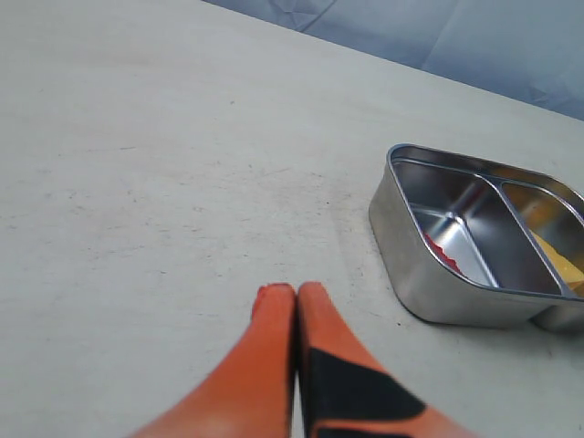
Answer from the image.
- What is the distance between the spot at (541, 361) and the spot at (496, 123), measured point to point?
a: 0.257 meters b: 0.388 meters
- b
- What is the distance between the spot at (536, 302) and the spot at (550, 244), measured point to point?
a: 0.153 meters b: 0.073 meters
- a
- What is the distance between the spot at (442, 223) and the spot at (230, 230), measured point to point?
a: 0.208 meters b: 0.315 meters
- a
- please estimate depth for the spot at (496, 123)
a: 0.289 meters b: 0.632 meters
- b
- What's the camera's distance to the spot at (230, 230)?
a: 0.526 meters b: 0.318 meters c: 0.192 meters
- b
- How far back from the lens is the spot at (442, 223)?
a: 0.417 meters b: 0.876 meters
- a
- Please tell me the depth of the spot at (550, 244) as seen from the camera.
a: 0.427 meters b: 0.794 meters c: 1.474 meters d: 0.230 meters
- a
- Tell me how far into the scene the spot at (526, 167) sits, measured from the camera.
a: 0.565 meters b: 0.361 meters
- a
